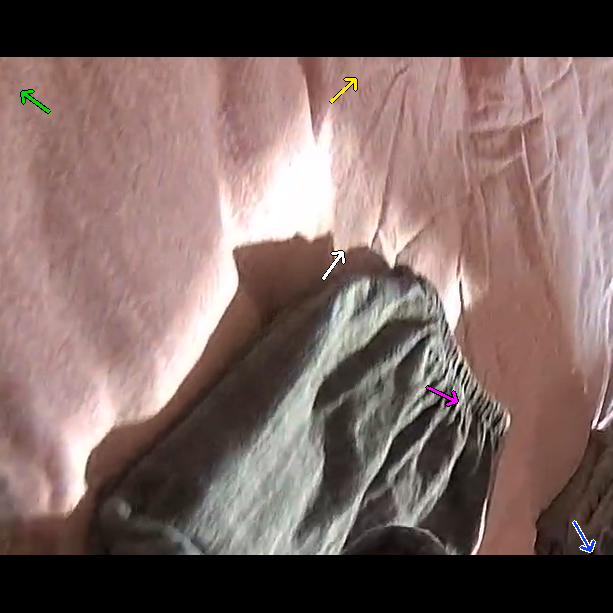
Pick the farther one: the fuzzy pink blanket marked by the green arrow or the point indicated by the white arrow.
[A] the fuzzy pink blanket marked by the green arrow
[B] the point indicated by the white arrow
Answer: [B]
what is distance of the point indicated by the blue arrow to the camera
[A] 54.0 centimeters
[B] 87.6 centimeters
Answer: [A]
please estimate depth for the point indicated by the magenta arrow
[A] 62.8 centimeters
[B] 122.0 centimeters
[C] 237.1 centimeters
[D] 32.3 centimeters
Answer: [D]
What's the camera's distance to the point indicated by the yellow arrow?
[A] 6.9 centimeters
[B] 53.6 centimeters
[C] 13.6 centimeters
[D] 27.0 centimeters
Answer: [D]
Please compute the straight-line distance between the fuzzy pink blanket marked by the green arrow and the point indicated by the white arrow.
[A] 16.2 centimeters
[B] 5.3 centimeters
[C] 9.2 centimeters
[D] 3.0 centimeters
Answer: [A]
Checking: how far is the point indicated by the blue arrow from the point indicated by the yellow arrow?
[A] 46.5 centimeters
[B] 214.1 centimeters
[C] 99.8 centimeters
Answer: [A]
